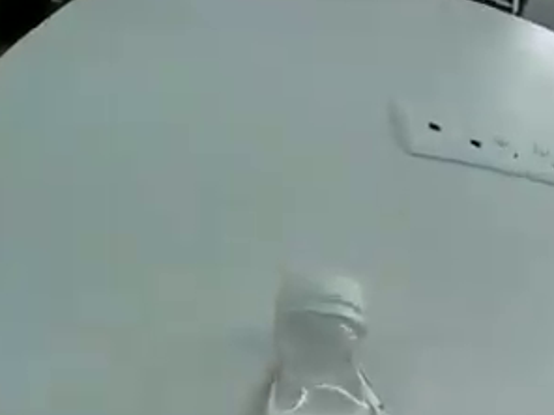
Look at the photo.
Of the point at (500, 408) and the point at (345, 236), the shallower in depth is the point at (500, 408).
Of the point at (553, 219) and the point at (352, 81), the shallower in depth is the point at (553, 219).
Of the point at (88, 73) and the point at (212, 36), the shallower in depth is the point at (88, 73).
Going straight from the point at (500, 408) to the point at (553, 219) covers 6 inches.
